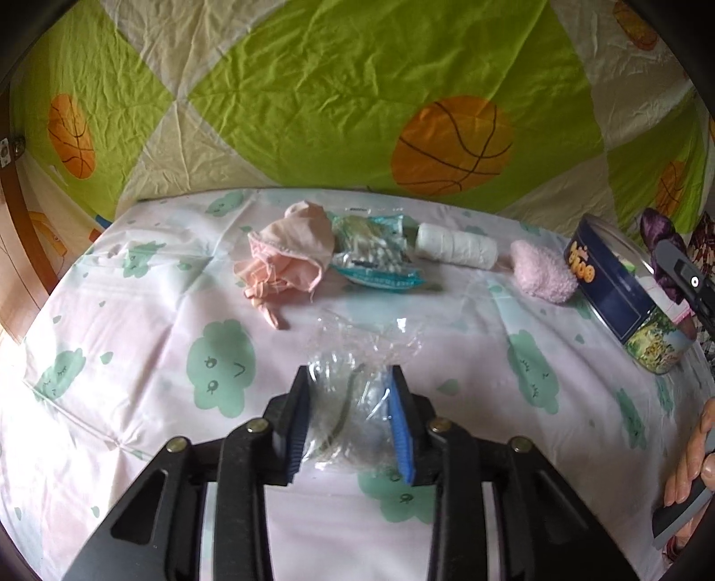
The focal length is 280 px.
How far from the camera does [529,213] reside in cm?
34.0

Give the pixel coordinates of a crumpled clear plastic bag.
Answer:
[357, 385]

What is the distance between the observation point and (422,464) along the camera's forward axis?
66mm

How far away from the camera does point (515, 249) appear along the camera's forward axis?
9.35 inches

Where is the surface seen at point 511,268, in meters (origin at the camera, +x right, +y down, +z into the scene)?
(0.172, -0.039, 0.252)

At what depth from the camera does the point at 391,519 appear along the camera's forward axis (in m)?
0.098

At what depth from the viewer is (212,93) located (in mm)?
197

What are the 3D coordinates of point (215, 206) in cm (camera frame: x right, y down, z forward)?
(-16.3, -12.0, 28.8)

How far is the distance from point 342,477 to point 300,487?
0.067 feet

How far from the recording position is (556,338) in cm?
18.6

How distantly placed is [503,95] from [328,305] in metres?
0.290

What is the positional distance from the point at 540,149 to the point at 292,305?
0.351m

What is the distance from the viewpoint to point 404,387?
98 mm

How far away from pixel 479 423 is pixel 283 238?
0.183m

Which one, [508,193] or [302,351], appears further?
[508,193]

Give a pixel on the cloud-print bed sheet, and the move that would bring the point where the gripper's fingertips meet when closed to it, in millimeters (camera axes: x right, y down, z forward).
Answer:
(133, 358), offset (-146, 1, 10)

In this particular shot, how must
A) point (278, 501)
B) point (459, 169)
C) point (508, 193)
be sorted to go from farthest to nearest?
1. point (508, 193)
2. point (459, 169)
3. point (278, 501)

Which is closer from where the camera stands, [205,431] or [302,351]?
[205,431]

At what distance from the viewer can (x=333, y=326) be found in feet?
0.455
